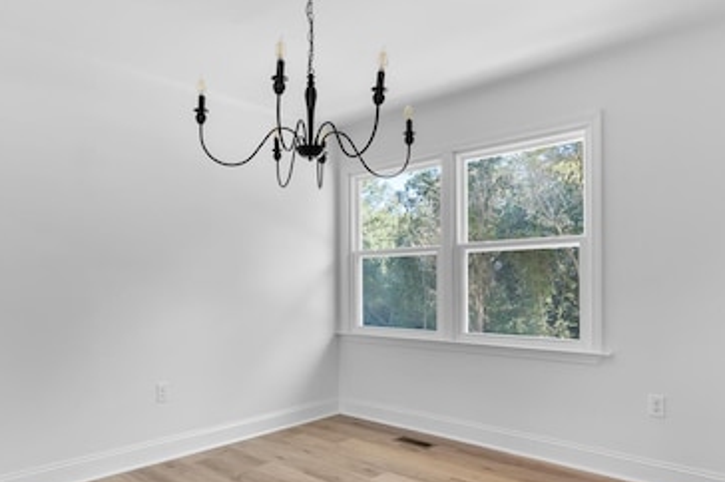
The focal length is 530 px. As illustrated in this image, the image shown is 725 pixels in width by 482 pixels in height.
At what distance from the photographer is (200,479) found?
2918 millimetres

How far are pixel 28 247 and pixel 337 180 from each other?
252 cm

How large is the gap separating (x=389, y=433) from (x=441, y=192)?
5.96ft

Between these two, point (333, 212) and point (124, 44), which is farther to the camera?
point (333, 212)

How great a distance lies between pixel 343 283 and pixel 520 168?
1.71 m

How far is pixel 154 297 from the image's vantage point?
3.28 meters

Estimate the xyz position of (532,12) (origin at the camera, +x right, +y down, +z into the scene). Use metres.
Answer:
(0.81, -1.09, 2.80)

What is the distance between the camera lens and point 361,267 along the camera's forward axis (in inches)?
179

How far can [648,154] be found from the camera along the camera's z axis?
10.3 feet

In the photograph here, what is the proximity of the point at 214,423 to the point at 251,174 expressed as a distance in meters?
1.80

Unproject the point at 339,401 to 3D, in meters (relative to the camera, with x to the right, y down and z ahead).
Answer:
(-0.21, 1.40, 4.50)

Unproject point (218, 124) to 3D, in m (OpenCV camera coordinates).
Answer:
(-1.03, -0.80, 3.78)

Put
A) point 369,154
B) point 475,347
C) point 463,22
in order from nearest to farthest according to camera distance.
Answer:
point 463,22, point 475,347, point 369,154

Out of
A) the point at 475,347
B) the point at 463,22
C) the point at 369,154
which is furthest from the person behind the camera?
the point at 369,154

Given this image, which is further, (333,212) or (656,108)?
(333,212)

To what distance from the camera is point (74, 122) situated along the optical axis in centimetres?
300

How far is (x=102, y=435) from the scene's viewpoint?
296 cm

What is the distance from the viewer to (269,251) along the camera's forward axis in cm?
402

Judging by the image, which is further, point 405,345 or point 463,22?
point 405,345

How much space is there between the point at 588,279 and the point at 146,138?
9.27 feet

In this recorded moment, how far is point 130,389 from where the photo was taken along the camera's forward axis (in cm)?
311

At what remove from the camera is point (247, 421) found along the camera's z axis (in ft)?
12.3

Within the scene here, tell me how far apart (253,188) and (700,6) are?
9.07 feet
